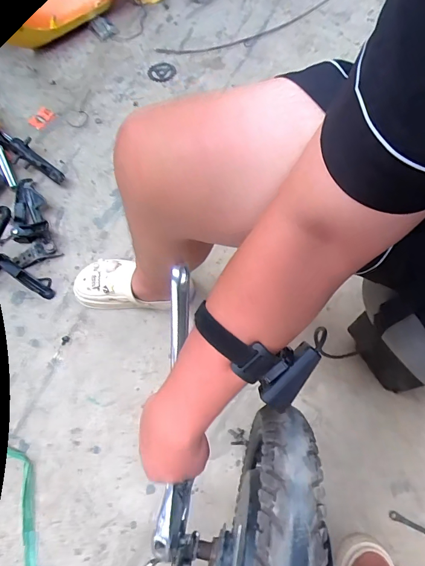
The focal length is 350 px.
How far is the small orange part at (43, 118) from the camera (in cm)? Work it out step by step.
Opposite edges: (33, 127), (51, 110)
Physical size: about 7.2 cm
Size in pixels = sqrt((51 - 33)^2 + (127 - 110)^2) = 25 px
Distance = focal length * physical size / size in pixels = 350 * 7.2 / 25 = 100.8 cm
